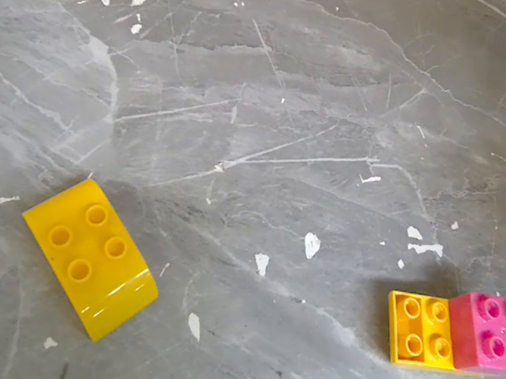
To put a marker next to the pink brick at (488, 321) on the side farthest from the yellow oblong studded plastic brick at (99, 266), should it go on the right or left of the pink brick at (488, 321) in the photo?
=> right
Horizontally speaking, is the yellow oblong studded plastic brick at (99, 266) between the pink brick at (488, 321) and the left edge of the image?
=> yes
